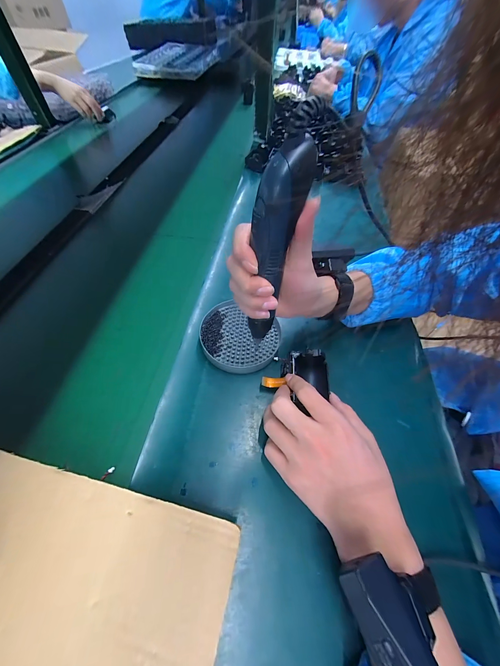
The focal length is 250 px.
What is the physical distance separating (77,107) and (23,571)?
3.957ft

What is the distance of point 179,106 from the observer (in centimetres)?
105.6

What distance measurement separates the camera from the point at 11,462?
23.0 centimetres

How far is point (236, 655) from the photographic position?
20.3 cm

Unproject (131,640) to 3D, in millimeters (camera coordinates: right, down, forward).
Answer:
(-81, 209, 170)

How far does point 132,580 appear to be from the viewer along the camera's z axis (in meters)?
0.187

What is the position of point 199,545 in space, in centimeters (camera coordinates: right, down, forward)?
(-4.0, 16.7, 19.7)

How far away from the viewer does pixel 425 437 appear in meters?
0.312

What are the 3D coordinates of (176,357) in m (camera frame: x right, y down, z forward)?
(-0.103, 0.034, 0.350)

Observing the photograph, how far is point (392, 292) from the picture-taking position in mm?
329

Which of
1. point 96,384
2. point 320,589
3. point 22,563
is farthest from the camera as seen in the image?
point 96,384

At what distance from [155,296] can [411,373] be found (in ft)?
1.372

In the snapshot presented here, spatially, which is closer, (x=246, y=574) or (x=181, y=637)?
(x=181, y=637)

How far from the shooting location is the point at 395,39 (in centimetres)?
83.2

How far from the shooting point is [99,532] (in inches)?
8.02

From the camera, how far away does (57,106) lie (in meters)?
0.822

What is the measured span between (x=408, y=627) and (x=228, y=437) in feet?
0.637

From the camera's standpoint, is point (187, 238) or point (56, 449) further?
point (187, 238)

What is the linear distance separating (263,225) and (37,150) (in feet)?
3.184

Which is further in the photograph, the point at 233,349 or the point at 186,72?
the point at 186,72

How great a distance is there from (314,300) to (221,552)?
0.785 feet

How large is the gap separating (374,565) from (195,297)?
0.368m

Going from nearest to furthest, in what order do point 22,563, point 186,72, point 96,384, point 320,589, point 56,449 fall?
1. point 22,563
2. point 320,589
3. point 56,449
4. point 96,384
5. point 186,72
